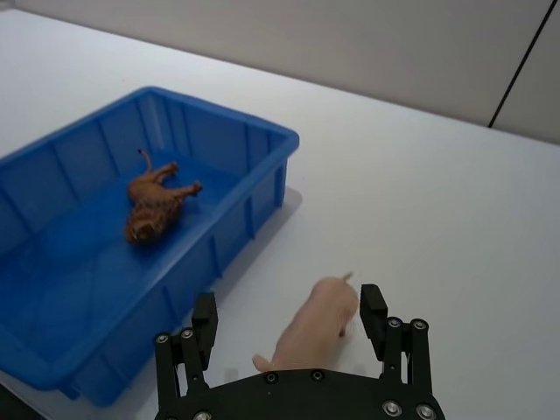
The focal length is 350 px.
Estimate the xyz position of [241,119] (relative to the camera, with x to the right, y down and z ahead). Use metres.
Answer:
(-0.032, -0.082, 0.310)

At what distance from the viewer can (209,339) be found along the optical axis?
0.155 meters

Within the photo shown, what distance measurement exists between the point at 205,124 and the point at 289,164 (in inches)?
3.98

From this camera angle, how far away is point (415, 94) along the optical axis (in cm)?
47.4

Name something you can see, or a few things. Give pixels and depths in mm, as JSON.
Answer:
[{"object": "pale pink pig toy", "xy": [315, 325], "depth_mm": 191}]

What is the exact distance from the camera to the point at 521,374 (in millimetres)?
223

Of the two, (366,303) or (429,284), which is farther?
(429,284)

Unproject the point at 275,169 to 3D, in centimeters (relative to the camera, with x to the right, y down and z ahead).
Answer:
(-0.2, -3.2, 27.0)

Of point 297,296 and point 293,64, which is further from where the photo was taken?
point 293,64

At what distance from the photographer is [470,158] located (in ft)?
1.290

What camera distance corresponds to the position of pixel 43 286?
0.852 feet

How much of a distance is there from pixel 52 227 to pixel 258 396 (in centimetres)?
27.5

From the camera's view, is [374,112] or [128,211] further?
[374,112]

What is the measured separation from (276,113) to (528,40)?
0.976ft

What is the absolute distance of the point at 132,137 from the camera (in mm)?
346

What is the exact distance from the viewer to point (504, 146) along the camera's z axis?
0.409 metres

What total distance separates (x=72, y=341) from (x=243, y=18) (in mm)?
486

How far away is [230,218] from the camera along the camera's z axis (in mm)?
247
